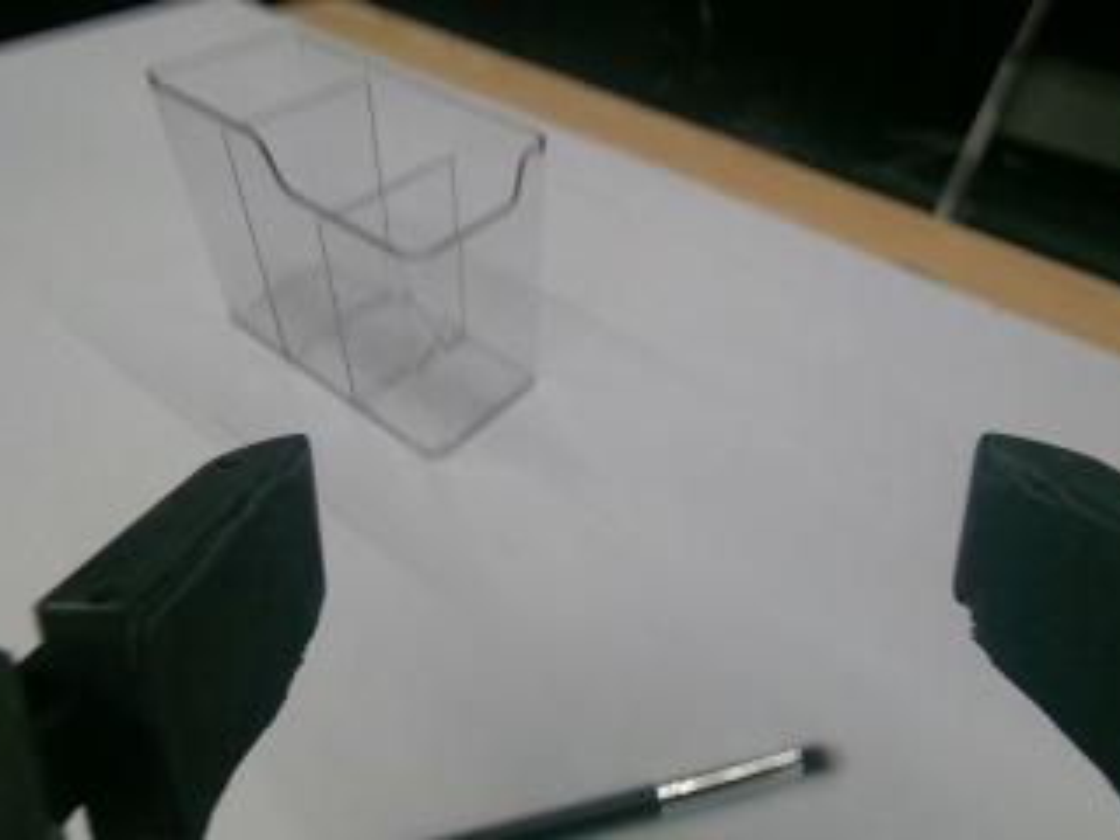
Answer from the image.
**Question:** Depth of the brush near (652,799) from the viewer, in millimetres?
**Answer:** 197mm.

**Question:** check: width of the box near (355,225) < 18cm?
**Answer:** Yes.

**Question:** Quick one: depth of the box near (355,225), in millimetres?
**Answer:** About 223mm from the camera.

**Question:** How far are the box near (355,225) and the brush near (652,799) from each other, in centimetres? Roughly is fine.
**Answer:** It's about 18cm.

